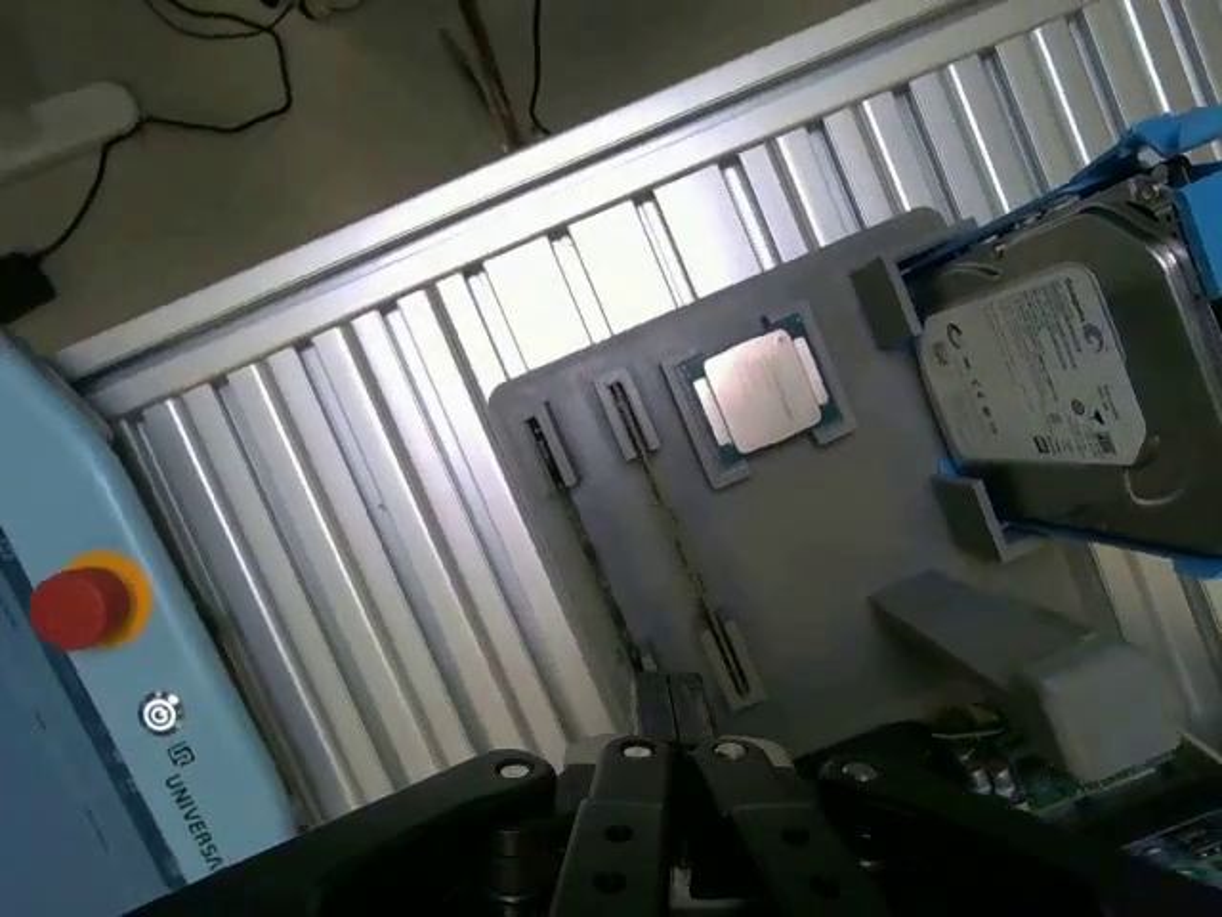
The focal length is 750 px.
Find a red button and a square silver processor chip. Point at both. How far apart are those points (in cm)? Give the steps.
Red button: pixel (81, 606), depth: about 26.7 cm
Square silver processor chip: pixel (764, 398), depth: about 30.4 cm
Difference across the image: about 26.4 cm
Depth difference = 30.4 - 26.7 = 3.7 cm
Straight-line distance = sqrt(difference across the image^2 + depth difference^2) = sqrt(26.4^2 + 3.7^2) = 26.7 cm
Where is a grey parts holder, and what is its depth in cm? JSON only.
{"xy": [823, 554], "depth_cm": 32.1}
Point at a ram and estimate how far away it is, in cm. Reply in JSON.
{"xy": [598, 572], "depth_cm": 31.9}
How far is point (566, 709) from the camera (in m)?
0.333
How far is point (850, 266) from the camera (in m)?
0.315
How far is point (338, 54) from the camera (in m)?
1.126
